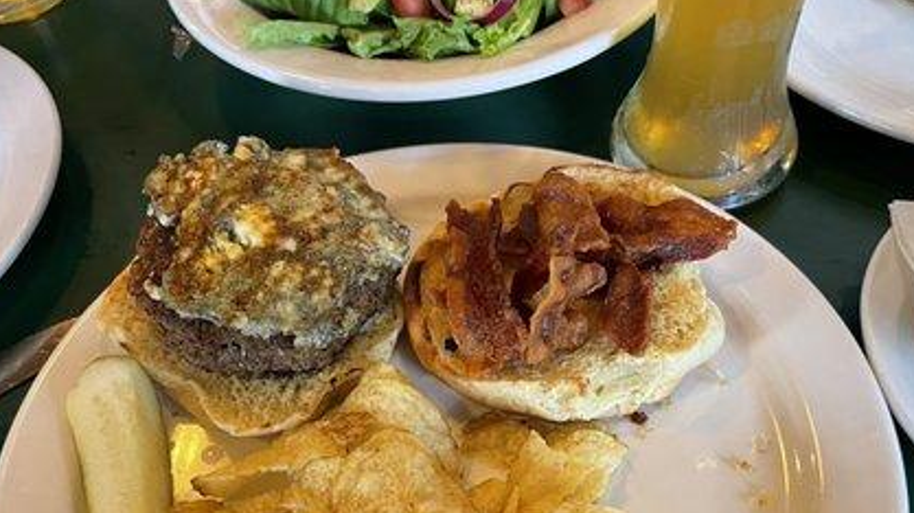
Can you estimate how wide the crispy bacon strip seen at (481,290) actually is? [centimetres]
Answer: 2.0
Grasp planning: width of the toasted bun half seen at (597,358)? [centimetres]
Answer: 9.9
What distance is the toasted bun half seen at (597,358) from the camera at? [centimetres]
Answer: 53.9
Of the two, the green lettuce leaf seen at (292,33) and the crispy bacon strip seen at (481,290), which is closest to the camera?
Answer: crispy bacon strip
